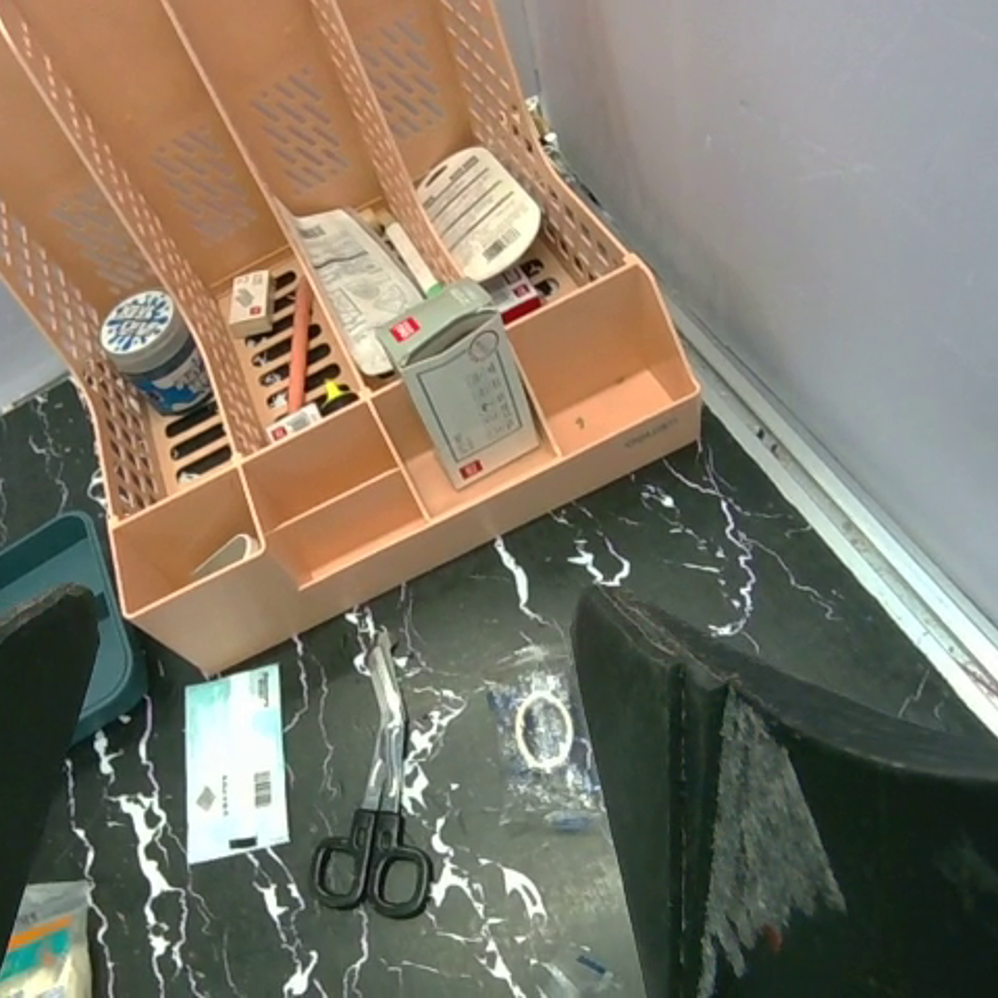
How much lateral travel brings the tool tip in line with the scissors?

0.7 cm right, roughly.

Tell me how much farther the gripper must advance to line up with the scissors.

Approx. 4.6 cm.

